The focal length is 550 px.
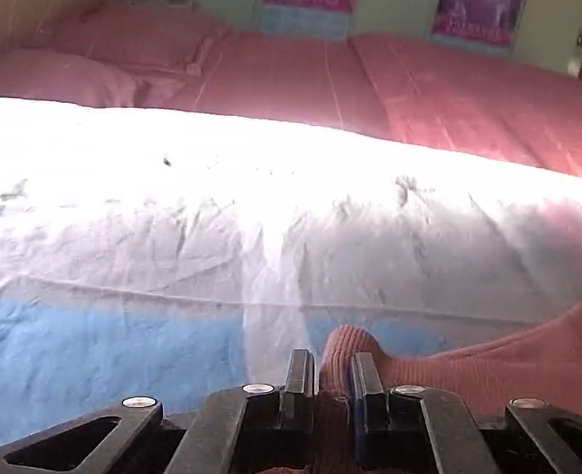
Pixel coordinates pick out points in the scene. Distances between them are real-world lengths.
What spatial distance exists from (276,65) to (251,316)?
127.9 cm

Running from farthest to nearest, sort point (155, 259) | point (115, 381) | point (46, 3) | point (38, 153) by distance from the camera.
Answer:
point (46, 3) → point (38, 153) → point (155, 259) → point (115, 381)

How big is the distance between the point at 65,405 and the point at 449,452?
0.131 m

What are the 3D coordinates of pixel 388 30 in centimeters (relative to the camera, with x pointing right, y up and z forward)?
(43.3, 93.8, 230.6)

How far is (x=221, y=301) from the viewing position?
8.52 inches

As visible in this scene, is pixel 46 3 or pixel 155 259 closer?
pixel 155 259

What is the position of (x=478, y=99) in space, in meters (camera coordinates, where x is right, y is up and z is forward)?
(0.457, 0.339, 1.238)

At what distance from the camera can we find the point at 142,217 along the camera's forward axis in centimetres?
25.1

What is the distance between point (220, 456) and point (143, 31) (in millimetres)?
1568

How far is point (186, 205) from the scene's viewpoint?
10.37 inches

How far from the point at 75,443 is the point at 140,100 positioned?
1.027 meters

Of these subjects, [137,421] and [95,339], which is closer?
[137,421]

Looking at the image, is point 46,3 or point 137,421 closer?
point 137,421

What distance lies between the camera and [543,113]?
1.258m

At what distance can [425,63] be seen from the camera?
1.447 metres

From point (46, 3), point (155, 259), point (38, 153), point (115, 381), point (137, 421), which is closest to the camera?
point (137, 421)

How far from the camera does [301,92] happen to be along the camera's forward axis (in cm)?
122.2

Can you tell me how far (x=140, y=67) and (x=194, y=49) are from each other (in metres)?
0.255

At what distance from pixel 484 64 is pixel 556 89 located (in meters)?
0.250

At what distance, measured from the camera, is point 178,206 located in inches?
10.34

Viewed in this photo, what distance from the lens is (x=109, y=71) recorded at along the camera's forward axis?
43.28 inches

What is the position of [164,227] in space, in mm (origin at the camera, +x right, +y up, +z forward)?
(-59, 5, 249)

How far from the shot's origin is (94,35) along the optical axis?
4.382 ft
